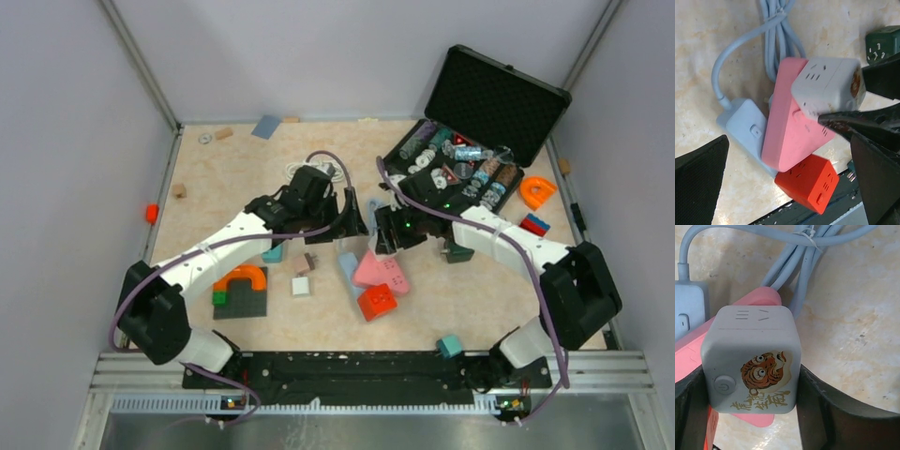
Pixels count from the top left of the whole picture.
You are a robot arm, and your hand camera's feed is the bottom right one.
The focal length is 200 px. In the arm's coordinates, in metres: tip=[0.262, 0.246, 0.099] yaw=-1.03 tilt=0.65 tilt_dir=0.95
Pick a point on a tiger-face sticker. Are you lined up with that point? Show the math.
Tiger-face sticker: at (765, 368)
Going straight down, the gripper lands at: (754, 367)
Gap right in the picture: about 0.017 m
Gap up in the picture: about 0.017 m
Picture right, in the arm's axes = (cos(yaw), sin(yaw)) = (cos(-1.03), sin(-1.03)) = (0.515, -0.857)
Picture up, in the arm's axes = (-sin(yaw), cos(yaw)) = (0.857, 0.515)
Move = gap right * picture right + gap up * picture up = 0.017 * (0.515, -0.857) + 0.017 * (0.857, 0.515) = (0.023, -0.006) m
Target = tip + move = (0.262, 0.246) + (0.023, -0.006) = (0.285, 0.240) m
Distance to move = sqrt(0.023^2 + (-0.006)^2) = 0.024 m
Lined up (within 0.02 m)? 0.024 >= 0.02, so no
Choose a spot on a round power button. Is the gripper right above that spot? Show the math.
Round power button: at (721, 384)
Going straight down, the gripper lands at: (754, 367)
Gap right in the picture: about -0.004 m
Gap up in the picture: about 0.007 m, ignoring height (the point only appears below the landing spot because of the viewpoint)
Picture right, in the arm's axes = (cos(yaw), sin(yaw)) = (cos(-1.03), sin(-1.03)) = (0.515, -0.857)
Picture up, in the arm's axes = (-sin(yaw), cos(yaw)) = (0.857, 0.515)
Move = gap right * picture right + gap up * picture up = -0.004 * (0.515, -0.857) + 0.007 * (0.857, 0.515) = (0.004, 0.007) m
Target = tip + move = (0.262, 0.246) + (0.004, 0.007) = (0.266, 0.253) m
Distance to move = sqrt(0.004^2 + 0.007^2) = 0.008 m
Lined up (within 0.02 m)? 0.008 < 0.02, so yes
